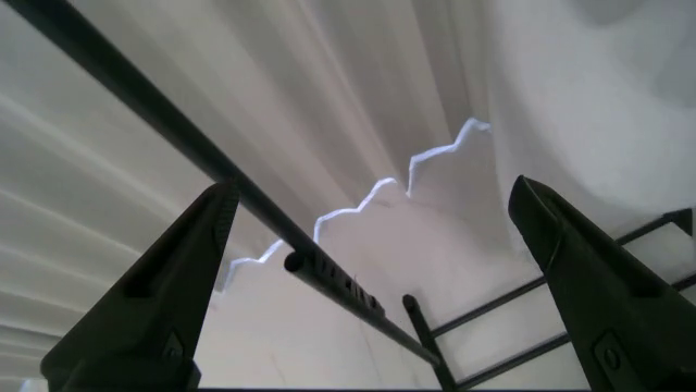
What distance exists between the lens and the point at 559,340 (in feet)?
2.761

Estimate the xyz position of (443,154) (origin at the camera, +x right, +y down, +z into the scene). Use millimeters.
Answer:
(348, -153, 1260)

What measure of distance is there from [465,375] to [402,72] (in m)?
0.813

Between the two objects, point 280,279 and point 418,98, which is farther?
point 280,279

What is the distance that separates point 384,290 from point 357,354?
201 millimetres

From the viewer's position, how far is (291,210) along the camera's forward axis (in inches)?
48.49

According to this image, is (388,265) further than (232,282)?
No

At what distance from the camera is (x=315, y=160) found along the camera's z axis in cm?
111.0

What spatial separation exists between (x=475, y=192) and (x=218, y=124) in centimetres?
80.2

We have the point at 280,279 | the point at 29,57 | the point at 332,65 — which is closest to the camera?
the point at 29,57

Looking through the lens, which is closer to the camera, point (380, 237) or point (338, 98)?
point (338, 98)

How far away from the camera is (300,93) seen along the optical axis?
0.923 metres

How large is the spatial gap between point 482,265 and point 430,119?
47.7 cm

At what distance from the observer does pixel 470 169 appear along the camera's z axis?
118.9 centimetres

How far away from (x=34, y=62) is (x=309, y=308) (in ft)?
3.022

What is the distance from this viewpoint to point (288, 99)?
3.030ft

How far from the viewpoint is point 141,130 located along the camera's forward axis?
846 millimetres

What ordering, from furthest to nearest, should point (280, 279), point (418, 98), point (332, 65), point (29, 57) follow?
point (280, 279) → point (418, 98) → point (332, 65) → point (29, 57)

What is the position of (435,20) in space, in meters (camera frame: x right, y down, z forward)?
(0.231, -0.454, 0.899)

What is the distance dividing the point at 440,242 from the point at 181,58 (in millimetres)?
857

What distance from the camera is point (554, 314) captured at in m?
0.876

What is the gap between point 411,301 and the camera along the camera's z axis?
3.301 feet

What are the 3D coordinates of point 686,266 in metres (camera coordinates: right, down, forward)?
(0.806, 0.164, 0.824)
